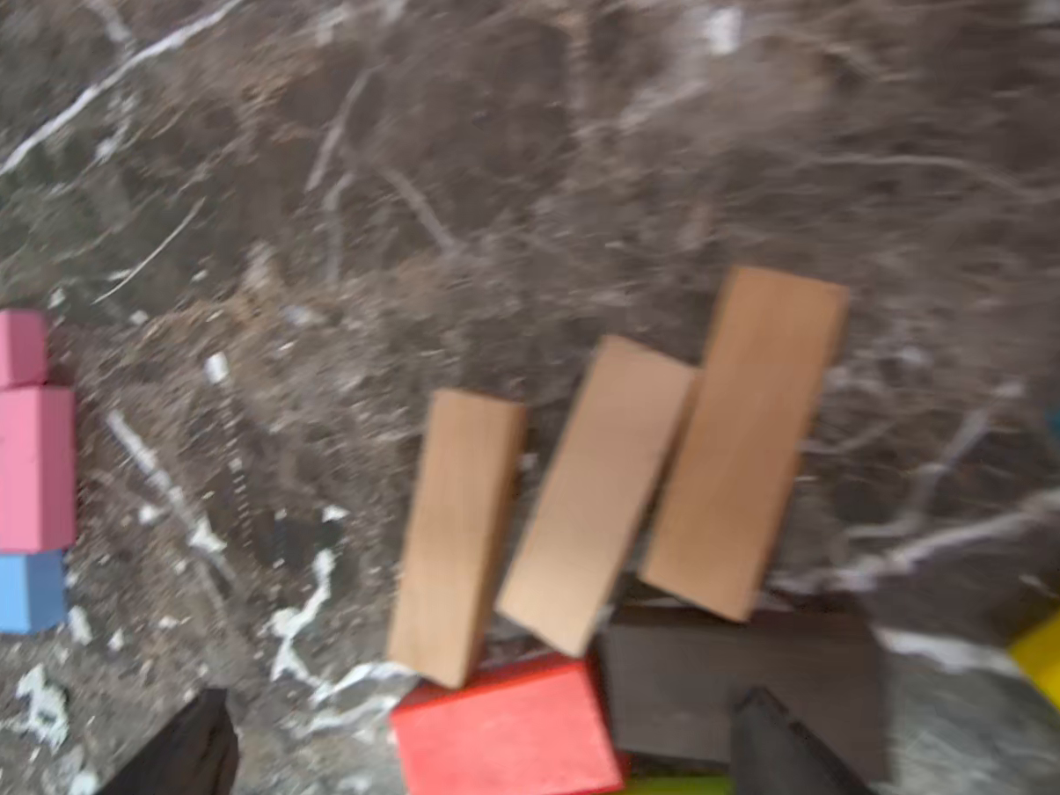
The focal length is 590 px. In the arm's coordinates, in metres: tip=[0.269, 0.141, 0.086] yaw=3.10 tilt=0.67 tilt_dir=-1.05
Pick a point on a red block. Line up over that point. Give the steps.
Red block: pixel (502, 740)
Going straight down, the gripper lands at: (575, 621)
Error right in the image ≈ -0.020 m
Error up in the image ≈ -0.031 m
Image right, in the arm's axes = (cos(yaw), sin(yaw)) = (cos(3.10), sin(3.10)) = (-0.999, 0.042)
Image up, in the arm's axes = (-sin(yaw), cos(yaw)) = (-0.042, -0.999)
Move = error right × image right + error up × image up = -0.020 × (-0.999, 0.042) + (-0.031) × (-0.042, -0.999) = (0.021, 0.030) m
New position = tip + move = (0.269, 0.141) + (0.021, 0.030) = (0.290, 0.171) m
Length of the move = √(0.021² + 0.030²) = 0.037 m
Lined up before the move (within 0.02 m)? 0.037 ≥ 0.02, so no
